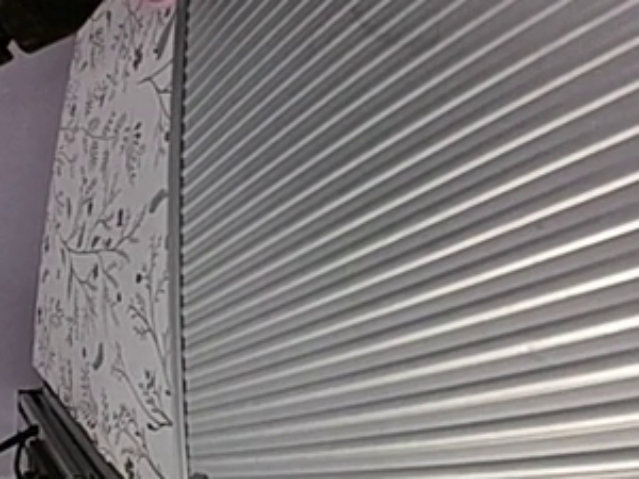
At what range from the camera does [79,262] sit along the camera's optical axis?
509mm

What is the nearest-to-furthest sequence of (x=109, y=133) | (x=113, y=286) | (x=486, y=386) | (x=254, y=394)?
(x=486, y=386)
(x=254, y=394)
(x=113, y=286)
(x=109, y=133)

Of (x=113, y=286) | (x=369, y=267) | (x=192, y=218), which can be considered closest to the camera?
(x=369, y=267)

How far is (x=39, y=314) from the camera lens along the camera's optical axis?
2.086 feet

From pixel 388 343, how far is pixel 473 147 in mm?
30

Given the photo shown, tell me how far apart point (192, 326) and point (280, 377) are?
1.55 inches

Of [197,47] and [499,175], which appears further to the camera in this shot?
[197,47]

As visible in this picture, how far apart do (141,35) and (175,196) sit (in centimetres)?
31.2

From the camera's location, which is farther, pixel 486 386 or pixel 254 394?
pixel 254 394

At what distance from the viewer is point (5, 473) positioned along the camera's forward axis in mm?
668

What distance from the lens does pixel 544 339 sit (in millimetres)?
79

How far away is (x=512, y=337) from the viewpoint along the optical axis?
83 mm

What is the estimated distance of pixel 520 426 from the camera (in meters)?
0.080

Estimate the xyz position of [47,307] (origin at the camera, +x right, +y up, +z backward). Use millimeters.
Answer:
(-235, -55, -599)

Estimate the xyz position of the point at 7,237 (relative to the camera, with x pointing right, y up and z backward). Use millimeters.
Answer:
(-314, 7, -688)

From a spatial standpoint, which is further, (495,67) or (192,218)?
(192,218)

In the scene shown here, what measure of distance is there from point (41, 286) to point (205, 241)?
53.3 cm

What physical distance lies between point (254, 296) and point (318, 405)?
3.0cm

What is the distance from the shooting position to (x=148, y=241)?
0.384m

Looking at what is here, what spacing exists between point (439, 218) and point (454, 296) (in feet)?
0.037

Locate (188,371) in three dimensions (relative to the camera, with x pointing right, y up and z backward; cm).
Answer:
(-2.9, -2.9, -15.9)

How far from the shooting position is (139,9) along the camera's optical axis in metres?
0.469

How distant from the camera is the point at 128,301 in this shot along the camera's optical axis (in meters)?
0.398
